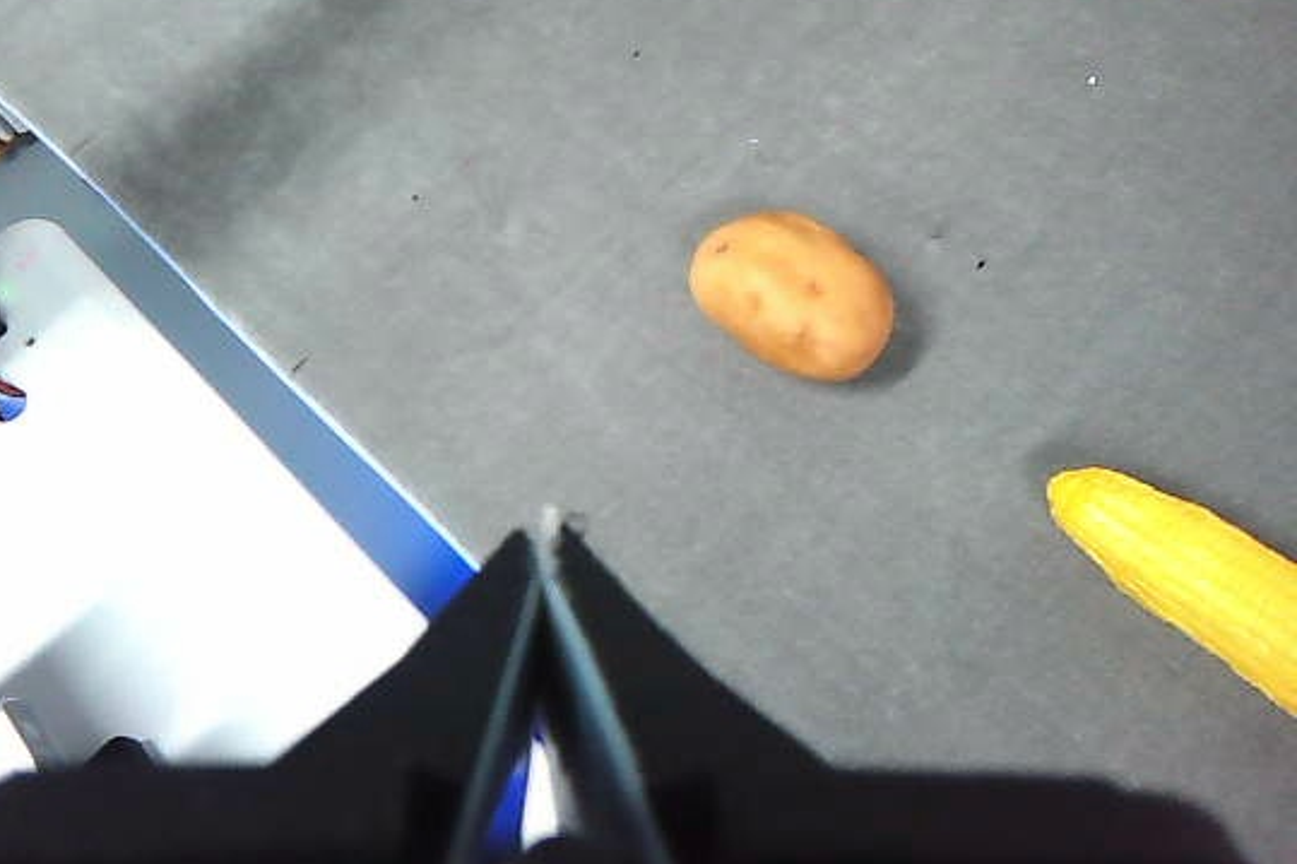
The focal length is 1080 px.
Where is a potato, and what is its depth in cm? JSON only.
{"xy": [776, 277], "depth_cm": 45.4}
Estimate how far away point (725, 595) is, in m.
0.451
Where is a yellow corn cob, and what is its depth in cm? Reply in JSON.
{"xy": [1192, 566], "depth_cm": 38.3}
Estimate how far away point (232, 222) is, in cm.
59.3
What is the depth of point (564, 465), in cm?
49.1
